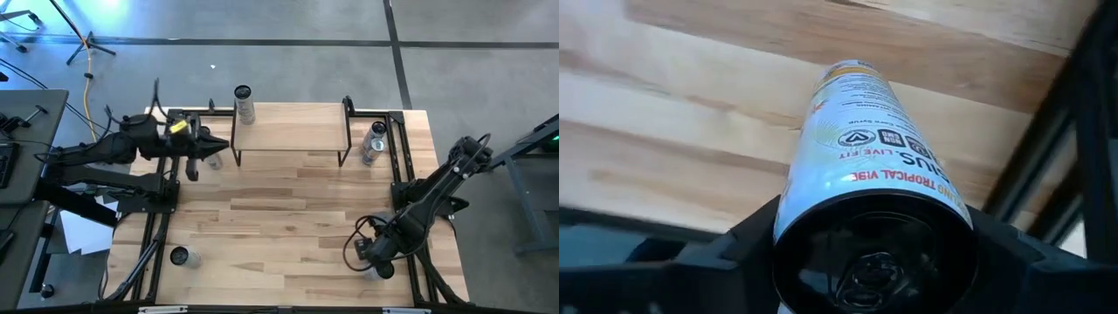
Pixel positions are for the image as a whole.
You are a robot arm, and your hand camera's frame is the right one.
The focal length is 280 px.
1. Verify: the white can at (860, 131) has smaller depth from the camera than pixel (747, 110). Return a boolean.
true
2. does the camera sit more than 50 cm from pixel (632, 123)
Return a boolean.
false
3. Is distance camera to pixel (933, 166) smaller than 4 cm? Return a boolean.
false
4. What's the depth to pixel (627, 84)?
~21.5 cm
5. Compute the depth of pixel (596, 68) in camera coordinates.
~21.0 cm
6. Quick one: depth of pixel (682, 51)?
~20.3 cm
